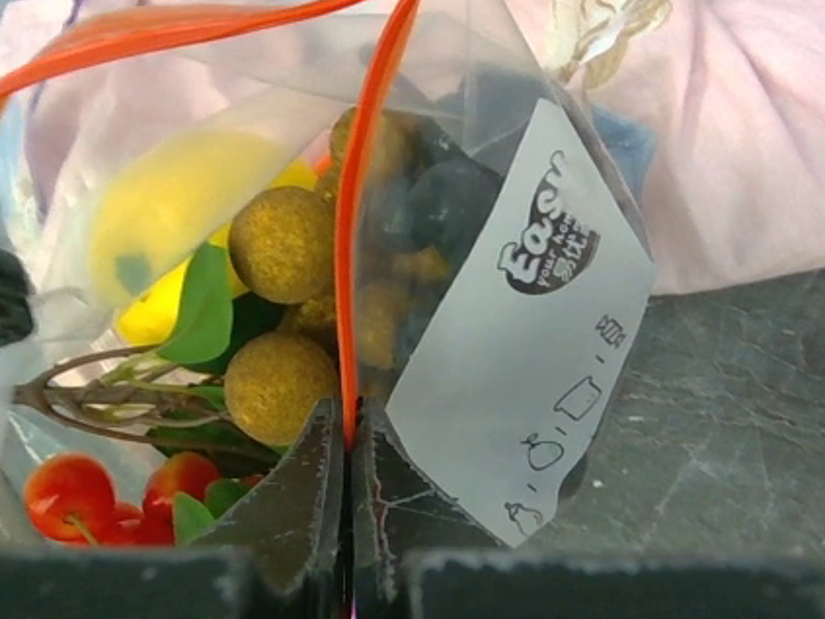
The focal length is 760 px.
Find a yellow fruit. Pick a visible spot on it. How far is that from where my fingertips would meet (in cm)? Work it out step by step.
Where the fingertips would meet: at (349, 407), depth ~ 14.9 cm
Yellow fruit: at (283, 371), depth ~ 17.7 cm
Forward = object depth - fingertip depth = 17.7 - 14.9 = 2.8 cm
Right of the fingertips ~ -1.6 cm
Down from the fingertips ~ -0.5 cm
Total distance = sqrt(forward**2 + right**2 + down**2) = sqrt(2.8**2 + (-1.6)**2 + (-0.5)**2) = 3.3 cm
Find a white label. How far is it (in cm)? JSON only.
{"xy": [517, 411], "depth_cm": 16.5}
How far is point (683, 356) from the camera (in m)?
0.272
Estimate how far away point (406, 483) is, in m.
0.099
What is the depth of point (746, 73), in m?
0.248
